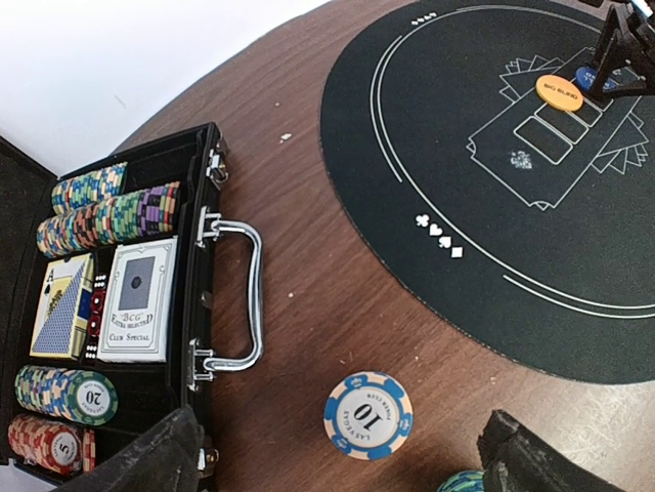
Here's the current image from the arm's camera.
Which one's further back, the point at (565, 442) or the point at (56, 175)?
point at (56, 175)
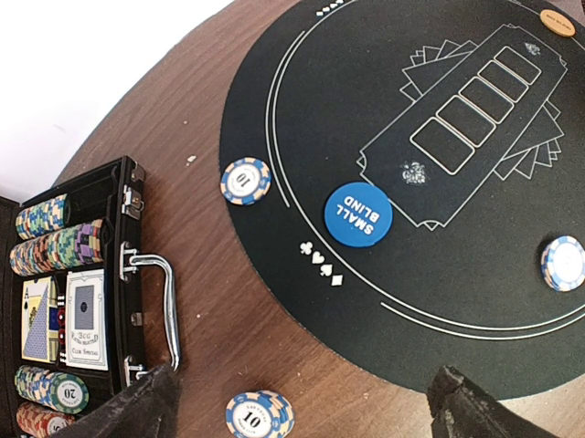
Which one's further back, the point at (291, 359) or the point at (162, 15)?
point at (162, 15)
